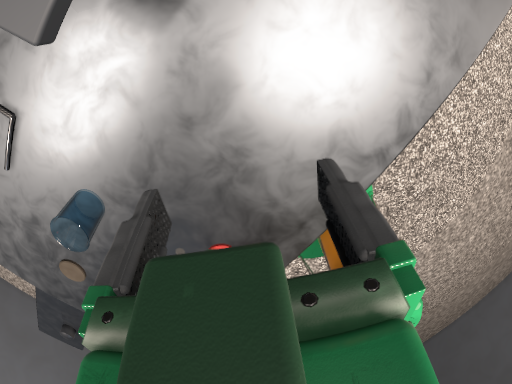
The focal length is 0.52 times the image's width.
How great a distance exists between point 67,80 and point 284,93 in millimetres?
303

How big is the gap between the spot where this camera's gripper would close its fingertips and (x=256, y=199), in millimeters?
253

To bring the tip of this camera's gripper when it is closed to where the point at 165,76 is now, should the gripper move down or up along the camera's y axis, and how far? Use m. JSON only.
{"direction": "up", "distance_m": 0.146}

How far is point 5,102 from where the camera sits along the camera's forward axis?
27.3 centimetres

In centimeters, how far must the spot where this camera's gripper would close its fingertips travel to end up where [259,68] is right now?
21.3

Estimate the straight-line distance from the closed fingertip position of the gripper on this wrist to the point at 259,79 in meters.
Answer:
0.21

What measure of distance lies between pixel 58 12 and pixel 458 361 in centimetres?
469.1

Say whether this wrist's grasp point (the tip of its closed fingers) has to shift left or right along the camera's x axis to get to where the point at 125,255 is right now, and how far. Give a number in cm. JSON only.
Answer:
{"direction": "left", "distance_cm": 4.8}

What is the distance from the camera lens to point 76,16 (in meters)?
0.23

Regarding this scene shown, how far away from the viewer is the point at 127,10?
244 mm

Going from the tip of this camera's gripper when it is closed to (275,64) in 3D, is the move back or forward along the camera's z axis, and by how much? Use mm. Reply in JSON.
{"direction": "forward", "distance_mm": 144}

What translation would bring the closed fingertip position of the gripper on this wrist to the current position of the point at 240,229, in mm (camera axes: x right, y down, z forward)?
(-16, 62, 284)

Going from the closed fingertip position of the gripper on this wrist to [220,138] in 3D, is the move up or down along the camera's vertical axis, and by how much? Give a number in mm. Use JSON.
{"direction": "up", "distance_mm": 73}

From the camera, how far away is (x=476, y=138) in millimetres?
1262

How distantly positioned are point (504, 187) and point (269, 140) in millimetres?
2362

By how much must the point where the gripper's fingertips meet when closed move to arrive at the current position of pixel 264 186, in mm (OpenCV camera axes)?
(23, -9, 241)

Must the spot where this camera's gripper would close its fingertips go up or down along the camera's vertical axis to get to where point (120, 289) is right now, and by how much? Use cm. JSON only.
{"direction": "down", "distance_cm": 3.8}

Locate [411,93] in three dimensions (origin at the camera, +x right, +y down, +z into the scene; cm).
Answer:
(23.1, -14.7, 32.8)

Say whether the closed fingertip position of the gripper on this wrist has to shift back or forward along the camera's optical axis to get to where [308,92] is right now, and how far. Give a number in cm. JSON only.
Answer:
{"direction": "forward", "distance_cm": 16.7}

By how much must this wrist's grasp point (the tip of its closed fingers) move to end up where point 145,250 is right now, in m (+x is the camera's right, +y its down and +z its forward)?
(-0.044, 0.028, -0.038)
